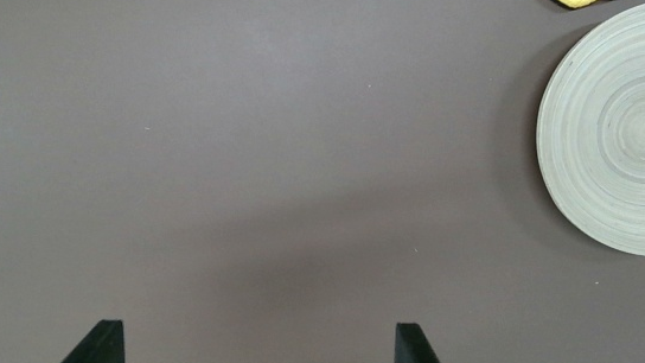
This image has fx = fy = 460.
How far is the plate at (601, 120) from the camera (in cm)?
54.7
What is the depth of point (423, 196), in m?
0.572
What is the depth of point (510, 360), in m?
0.592
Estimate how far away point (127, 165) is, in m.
0.577
